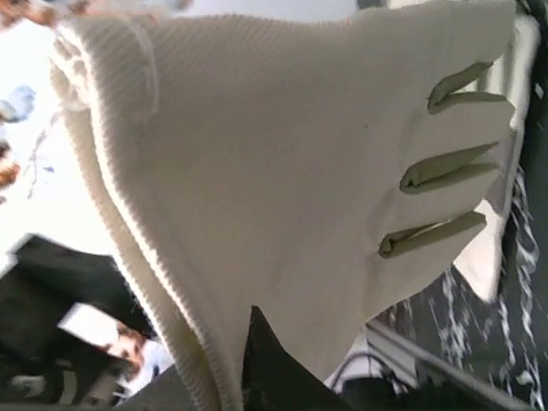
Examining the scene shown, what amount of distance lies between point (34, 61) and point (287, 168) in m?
0.795

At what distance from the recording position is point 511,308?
467 millimetres

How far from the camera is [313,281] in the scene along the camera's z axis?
158 millimetres

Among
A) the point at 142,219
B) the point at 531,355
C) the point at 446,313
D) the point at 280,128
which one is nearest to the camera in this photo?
the point at 142,219

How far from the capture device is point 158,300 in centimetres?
8.2

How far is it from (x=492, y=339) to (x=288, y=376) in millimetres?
465

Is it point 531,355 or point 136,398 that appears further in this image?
point 531,355

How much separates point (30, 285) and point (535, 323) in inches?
15.02

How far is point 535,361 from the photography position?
437mm

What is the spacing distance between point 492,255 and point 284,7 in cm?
56.2

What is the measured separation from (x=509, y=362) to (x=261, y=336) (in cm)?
43.5

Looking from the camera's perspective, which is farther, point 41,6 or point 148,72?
point 41,6

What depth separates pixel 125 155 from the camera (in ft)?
0.258

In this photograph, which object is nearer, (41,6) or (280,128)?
(280,128)

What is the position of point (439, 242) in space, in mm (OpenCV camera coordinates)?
(65, 15, 212)

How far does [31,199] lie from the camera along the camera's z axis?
79.7 cm

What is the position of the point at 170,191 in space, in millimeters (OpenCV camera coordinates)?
(-17, -2, 88)

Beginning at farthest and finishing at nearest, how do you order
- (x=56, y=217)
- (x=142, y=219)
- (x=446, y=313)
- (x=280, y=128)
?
(x=56, y=217)
(x=446, y=313)
(x=280, y=128)
(x=142, y=219)

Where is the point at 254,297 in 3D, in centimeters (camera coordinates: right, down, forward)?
(-0.5, 2.2, 12.6)

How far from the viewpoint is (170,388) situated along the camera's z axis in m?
0.084

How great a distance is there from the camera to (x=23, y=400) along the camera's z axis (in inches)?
10.20

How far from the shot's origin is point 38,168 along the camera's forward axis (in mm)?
799

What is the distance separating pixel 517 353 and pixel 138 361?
57.1cm
